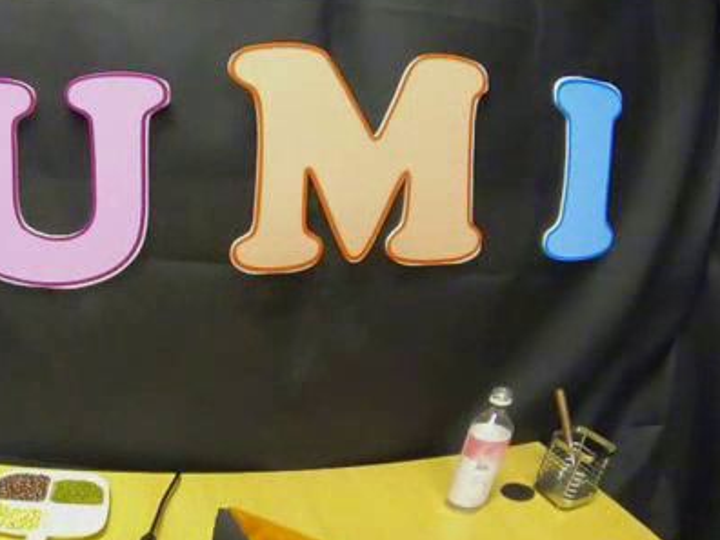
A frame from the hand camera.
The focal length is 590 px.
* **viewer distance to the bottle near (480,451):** 27.4 inches
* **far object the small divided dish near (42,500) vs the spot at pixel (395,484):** The spot at pixel (395,484)
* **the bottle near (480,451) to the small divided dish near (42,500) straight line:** 21.5 inches
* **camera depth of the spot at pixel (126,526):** 23.0 inches
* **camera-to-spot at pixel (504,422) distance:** 27.7 inches
